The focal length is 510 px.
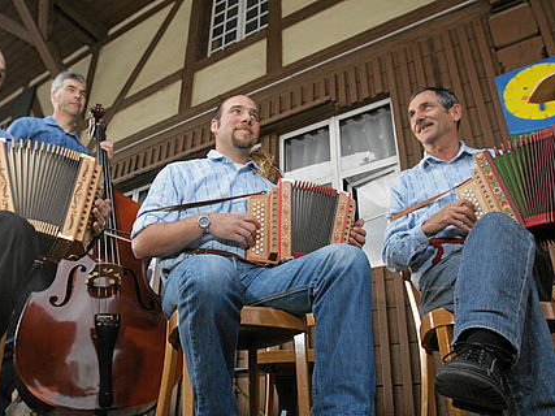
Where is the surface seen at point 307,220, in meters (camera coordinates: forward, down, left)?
(1.99, 0.05, -0.11)

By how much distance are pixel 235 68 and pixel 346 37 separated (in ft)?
4.02

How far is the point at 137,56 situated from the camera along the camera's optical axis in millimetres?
6278

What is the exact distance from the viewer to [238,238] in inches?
70.9

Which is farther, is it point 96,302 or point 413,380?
point 413,380

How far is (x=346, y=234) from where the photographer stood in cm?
203

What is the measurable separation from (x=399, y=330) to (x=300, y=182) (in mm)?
1592

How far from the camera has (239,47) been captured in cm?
524

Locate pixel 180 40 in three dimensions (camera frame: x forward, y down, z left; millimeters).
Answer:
(5919, -1951, 1147)

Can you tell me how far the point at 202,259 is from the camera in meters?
1.65

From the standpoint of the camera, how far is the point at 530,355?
1512 mm

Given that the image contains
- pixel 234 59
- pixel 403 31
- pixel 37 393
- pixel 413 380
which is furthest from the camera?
pixel 234 59

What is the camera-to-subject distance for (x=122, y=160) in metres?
5.48

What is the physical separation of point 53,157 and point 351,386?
1270 millimetres

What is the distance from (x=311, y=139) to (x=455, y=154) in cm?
197

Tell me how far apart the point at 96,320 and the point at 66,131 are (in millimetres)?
1481

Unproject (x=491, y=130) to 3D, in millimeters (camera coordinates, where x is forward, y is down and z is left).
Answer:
(3359, -491, -1349)

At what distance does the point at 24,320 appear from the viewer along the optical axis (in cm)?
198

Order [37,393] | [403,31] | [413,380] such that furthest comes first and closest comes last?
[403,31]
[413,380]
[37,393]

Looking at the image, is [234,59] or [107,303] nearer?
[107,303]

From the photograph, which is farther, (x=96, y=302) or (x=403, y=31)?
(x=403, y=31)

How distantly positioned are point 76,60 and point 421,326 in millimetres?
6677

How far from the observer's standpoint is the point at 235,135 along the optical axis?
236 cm
